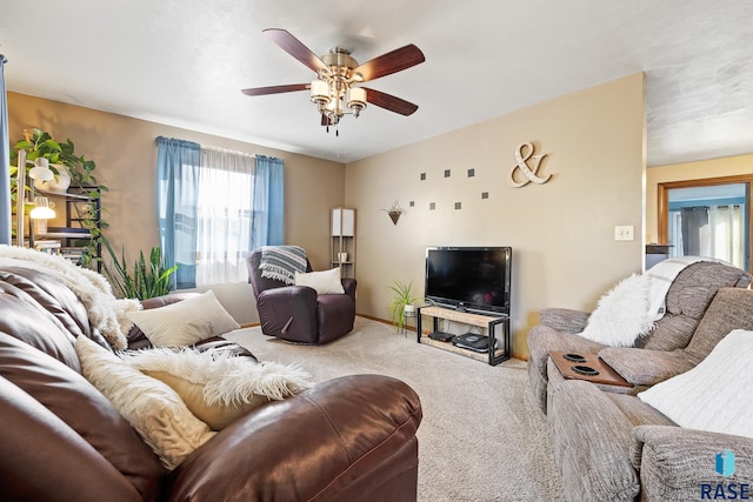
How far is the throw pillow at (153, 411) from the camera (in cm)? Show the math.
Opposite edges: (77, 337), (192, 452)
True span ≈ 35.7 cm
Span in the image = √((192 - 77)² + (452 - 337)²) = 163 px
Focal length ≈ 330 px
Distance = focal length · true span / span in the image = 330 · 35.7 / 163 = 72.3 cm
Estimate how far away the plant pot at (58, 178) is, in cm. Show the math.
Opposite edges: (41, 185), (70, 185)
True span ≈ 24.9 cm
Span in the image = 70 - 41 = 29 px
Distance = focal length · true span / span in the image = 330 · 24.9 / 29 = 283.3 cm
